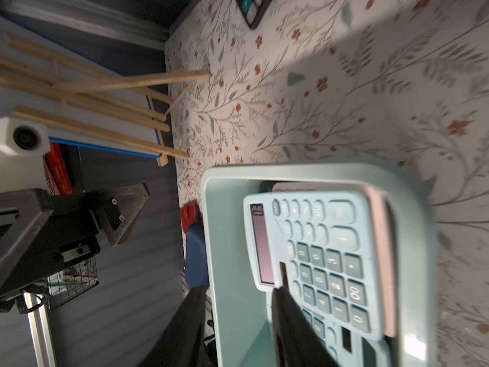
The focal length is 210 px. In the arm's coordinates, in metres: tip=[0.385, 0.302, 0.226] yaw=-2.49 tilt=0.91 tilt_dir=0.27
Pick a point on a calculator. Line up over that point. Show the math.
Calculator: at (309, 231)
Where the gripper would land: (354, 228)
Error right in the image: about -0.043 m
Error up in the image: about -0.016 m
Image right, in the arm's axes = (cos(yaw), sin(yaw)) = (cos(-2.49), sin(-2.49)) = (-0.795, -0.606)
Image up, in the arm's axes = (-sin(yaw), cos(yaw)) = (0.606, -0.795)
Move = error right * image right + error up * image up = -0.043 * (-0.795, -0.606) + (-0.016) * (0.606, -0.795) = (0.024, 0.039) m
Goal = tip + move = (0.385, 0.302) + (0.024, 0.039) = (0.409, 0.341) m
Length of the move = sqrt(0.024^2 + 0.039^2) = 0.046 m
Lined up before moving (within 0.02 m)? 0.046 >= 0.02, so no
